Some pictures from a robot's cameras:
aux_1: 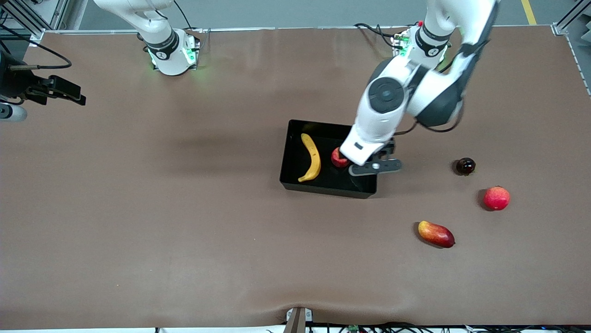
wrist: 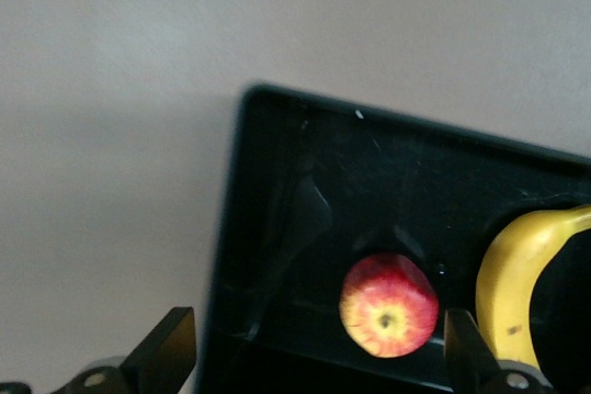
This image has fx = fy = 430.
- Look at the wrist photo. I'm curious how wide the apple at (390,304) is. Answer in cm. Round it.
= 7
